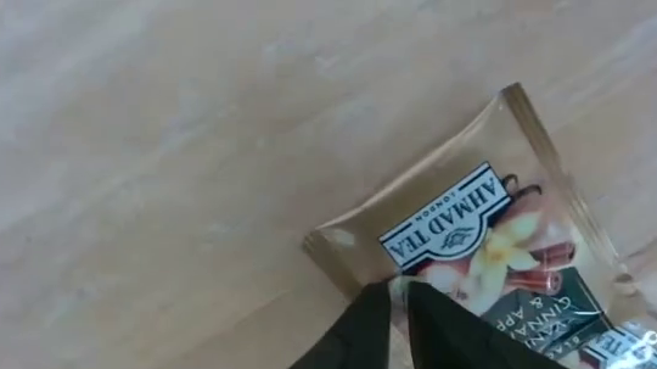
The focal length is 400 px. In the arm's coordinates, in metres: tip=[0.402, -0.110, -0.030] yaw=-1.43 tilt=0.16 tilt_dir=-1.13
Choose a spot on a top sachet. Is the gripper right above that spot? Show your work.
Top sachet: at (482, 238)
Spot straight below the gripper: (388, 281)
Gap right in the picture ≈ 0.028 m
Gap up in the picture ≈ 0.011 m
Picture right, in the arm's axes = (cos(yaw), sin(yaw)) = (cos(-1.43), sin(-1.43)) = (0.140, -0.990)
Picture up, in the arm's axes = (-sin(yaw), cos(yaw)) = (0.990, 0.140)
Move = gap right × picture right + gap up × picture up = 0.028 × (0.140, -0.990) + 0.011 × (0.990, 0.140) = (0.015, -0.026) m
New position = tip + move = (0.402, -0.110) + (0.015, -0.026) = (0.417, -0.136) m
Length of the move = √(0.015² + (-0.026)²) = 0.030 m
Lined up (within 0.02 m)? 0.030 ≥ 0.02, so no
